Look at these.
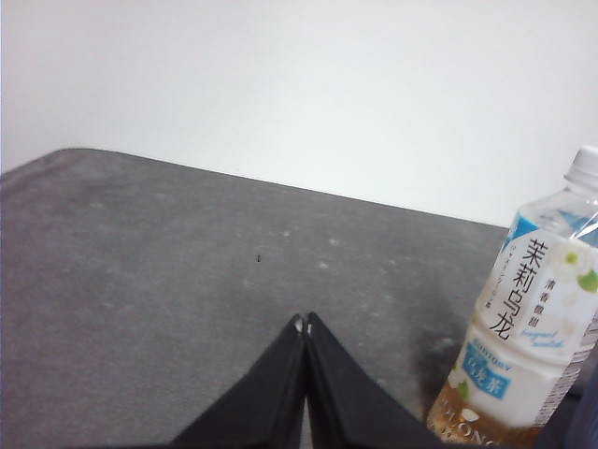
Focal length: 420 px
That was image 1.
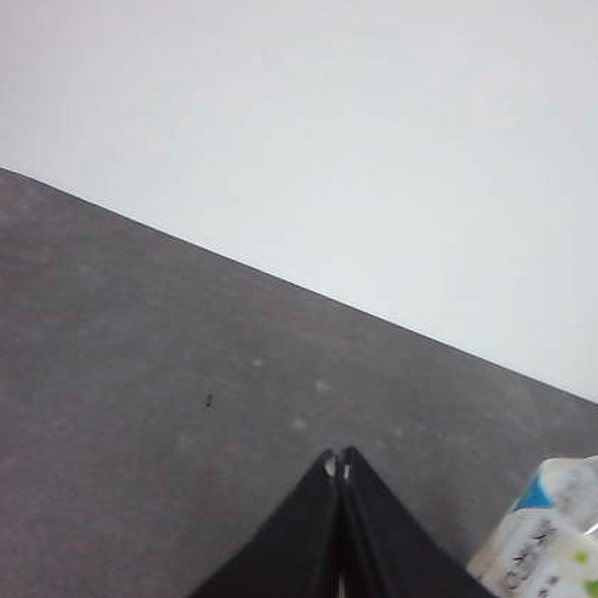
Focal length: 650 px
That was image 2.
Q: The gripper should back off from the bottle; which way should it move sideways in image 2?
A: left
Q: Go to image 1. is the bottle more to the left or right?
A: right
